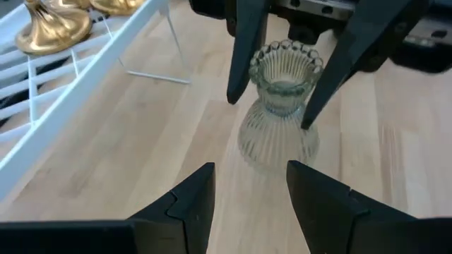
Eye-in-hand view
**would 7 centimetres of forward travel leave the gripper short of the gold cup at pixel column 58, row 27**
yep

**Work out how much the end effector should move sideways and vertically to point at the gold cup at pixel column 58, row 27. In centimetres, please.**
left 15.7 centimetres, then up 7.1 centimetres

